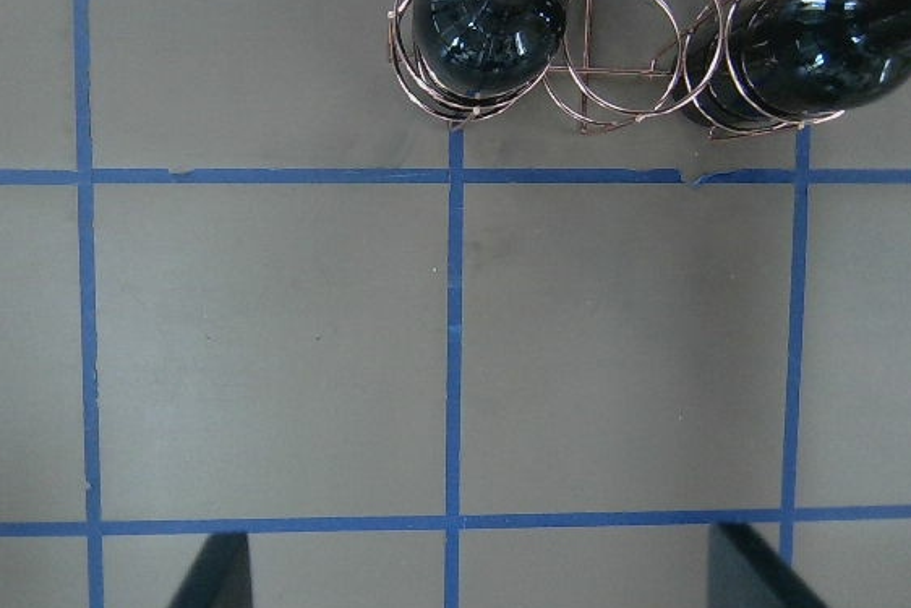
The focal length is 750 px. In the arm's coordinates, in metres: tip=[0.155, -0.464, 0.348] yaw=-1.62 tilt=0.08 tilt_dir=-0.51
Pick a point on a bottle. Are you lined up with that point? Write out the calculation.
Bottle: at (488, 7)
Going straight down, the gripper lands at: (421, 340)
Error right in the image ≈ 0.024 m
Error up in the image ≈ 0.160 m
Image right, in the arm's axes = (cos(yaw), sin(yaw)) = (cos(-1.62), sin(-1.62)) = (-0.049, -0.999)
Image up, in the arm's axes = (-sin(yaw), cos(yaw)) = (0.999, -0.049)
Move = error right × image right + error up × image up = 0.024 × (-0.049, -0.999) + 0.160 × (0.999, -0.049) = (0.159, -0.032) m
Goal = tip + move = (0.155, -0.464) + (0.159, -0.032) = (0.314, -0.496) m
Length of the move = √(0.159² + (-0.032)²) = 0.162 m
Lined up (within 0.02 m)? 0.162 ≥ 0.02, so no
